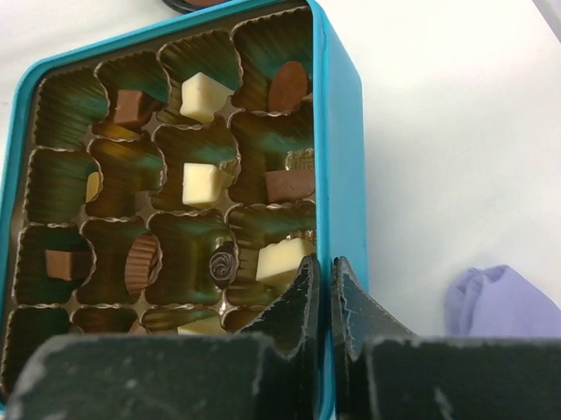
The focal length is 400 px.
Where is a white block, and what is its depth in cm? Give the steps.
Position in the image: (205, 93)
Edge pixels: (190, 117), (212, 79)
Size in the image = sqrt((212 - 190)^2 + (117 - 79)^2) = 44 px
Actual size ≈ 2.3 cm
Distance from the camera = focal length * actual size / size in the image = 400 * 2.3 / 44 = 20.9 cm
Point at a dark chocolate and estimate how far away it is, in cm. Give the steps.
Position in the image: (288, 182)
Edge pixels: (289, 170), (291, 200)
Size in the image = sqrt((291 - 289)^2 + (200 - 170)^2) = 30 px
Actual size ≈ 1.4 cm
Distance from the camera = focal length * actual size / size in the image = 400 * 1.4 / 30 = 18.7 cm
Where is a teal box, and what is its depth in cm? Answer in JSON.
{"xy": [331, 108], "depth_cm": 15.6}
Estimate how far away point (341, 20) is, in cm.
32.7
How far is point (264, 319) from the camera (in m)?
0.086
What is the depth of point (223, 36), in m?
0.185
